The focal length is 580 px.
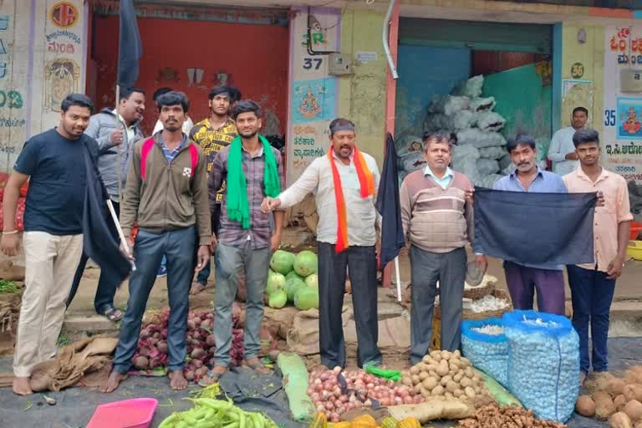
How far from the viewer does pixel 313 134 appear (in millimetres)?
8781

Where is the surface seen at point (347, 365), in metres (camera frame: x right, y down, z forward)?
(0.23, 1.33, 5.11)

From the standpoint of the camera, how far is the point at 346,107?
28.6ft

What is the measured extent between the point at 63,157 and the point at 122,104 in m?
1.10

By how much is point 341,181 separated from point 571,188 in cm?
186

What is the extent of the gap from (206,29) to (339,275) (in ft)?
23.7

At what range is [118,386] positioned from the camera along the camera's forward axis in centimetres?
454

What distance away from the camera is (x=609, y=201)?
4.61 meters

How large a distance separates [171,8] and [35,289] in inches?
243

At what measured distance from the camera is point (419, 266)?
4891 millimetres

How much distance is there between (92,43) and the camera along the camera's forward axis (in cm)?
988

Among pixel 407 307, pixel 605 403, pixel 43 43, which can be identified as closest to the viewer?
pixel 605 403

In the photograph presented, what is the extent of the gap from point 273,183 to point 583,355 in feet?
9.52

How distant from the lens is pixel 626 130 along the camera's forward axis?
31.2ft

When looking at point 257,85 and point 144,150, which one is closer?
point 144,150

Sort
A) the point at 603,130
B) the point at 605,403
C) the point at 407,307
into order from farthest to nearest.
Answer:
1. the point at 603,130
2. the point at 407,307
3. the point at 605,403

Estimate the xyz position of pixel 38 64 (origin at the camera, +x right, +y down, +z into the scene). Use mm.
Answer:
(-3880, -2046, 8008)

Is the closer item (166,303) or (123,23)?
(123,23)

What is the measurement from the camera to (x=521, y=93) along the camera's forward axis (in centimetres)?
1053

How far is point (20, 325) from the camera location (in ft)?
14.4

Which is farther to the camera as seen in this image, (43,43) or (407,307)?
(43,43)

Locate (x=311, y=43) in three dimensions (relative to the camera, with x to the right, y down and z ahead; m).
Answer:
(-0.14, -2.52, 8.62)

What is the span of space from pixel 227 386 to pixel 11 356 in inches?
82.3
